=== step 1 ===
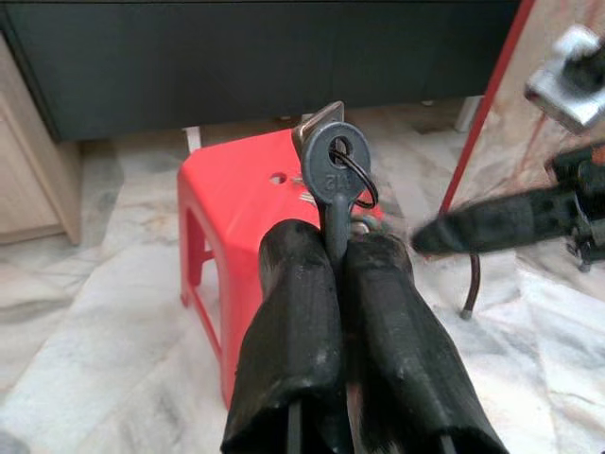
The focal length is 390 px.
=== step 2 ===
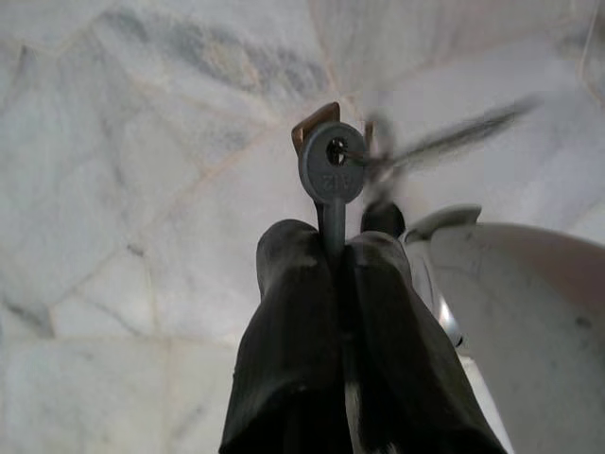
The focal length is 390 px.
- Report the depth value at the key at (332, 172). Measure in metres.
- Approx. 0.085 metres
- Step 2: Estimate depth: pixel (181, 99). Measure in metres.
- Approx. 0.629 metres
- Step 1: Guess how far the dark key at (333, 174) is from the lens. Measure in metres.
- Approx. 0.086 metres
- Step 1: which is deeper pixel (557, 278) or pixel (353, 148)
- Pixel (557, 278)
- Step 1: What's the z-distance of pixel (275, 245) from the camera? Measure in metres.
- Approx. 0.092 metres
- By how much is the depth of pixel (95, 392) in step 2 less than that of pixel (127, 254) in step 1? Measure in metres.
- 0.344 metres
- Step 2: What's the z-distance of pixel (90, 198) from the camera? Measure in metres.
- Approx. 0.663 metres
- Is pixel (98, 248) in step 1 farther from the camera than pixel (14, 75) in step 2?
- Yes
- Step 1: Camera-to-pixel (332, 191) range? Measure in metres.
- Approx. 0.086 metres
